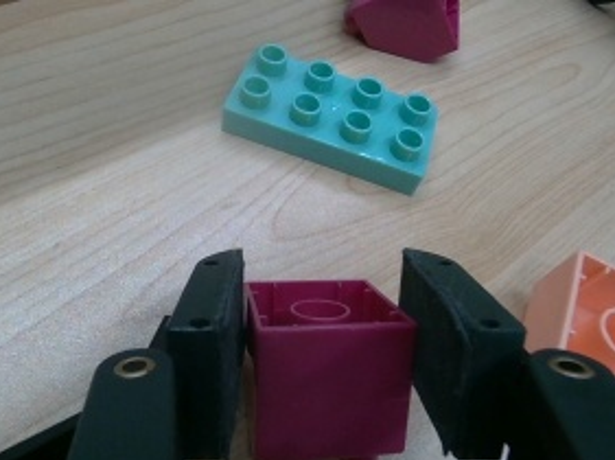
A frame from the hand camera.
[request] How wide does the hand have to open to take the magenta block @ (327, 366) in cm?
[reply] 2.8
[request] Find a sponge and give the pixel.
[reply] not in this picture
